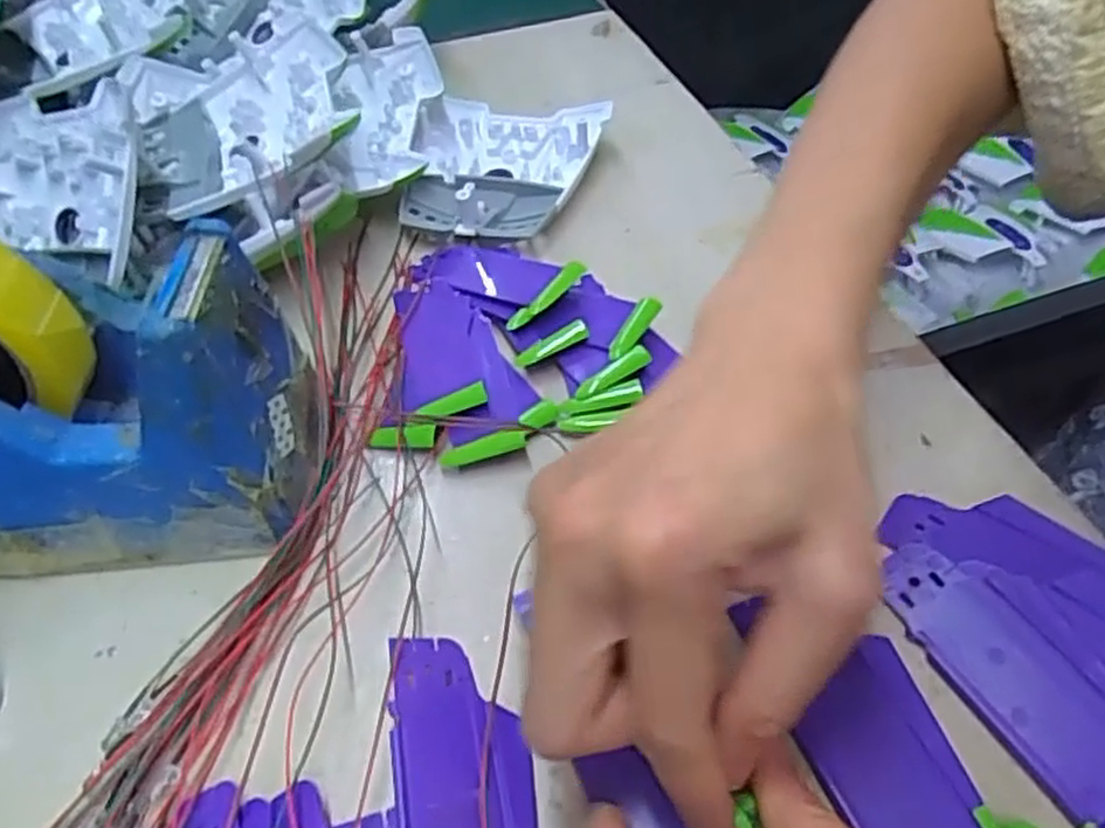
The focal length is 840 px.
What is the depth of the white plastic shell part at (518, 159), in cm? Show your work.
Endpoints: (419, 133), (604, 133)
Real span: about 9.4 cm
Span in pixels = 604 - 419 = 185 px
Distance = focal length * real span / span in pixels = 840 * 9.4 / 185 = 42.7 cm
